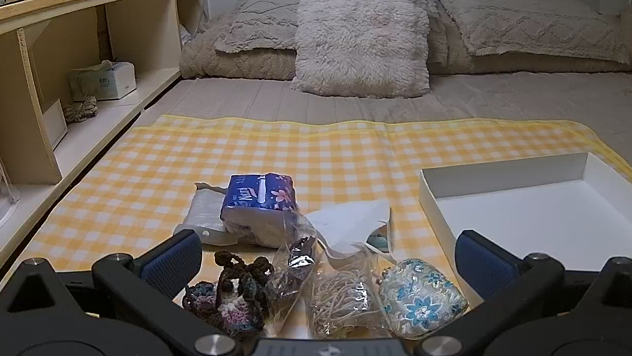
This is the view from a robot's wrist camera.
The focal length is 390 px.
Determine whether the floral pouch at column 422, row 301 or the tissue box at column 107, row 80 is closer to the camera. The floral pouch, it seems.
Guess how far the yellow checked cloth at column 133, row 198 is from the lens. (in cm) About 51 centimetres from the camera.
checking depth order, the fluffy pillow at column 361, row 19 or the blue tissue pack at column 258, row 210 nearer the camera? The blue tissue pack, by the look of it.
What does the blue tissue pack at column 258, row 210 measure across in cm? It measures about 9 centimetres.
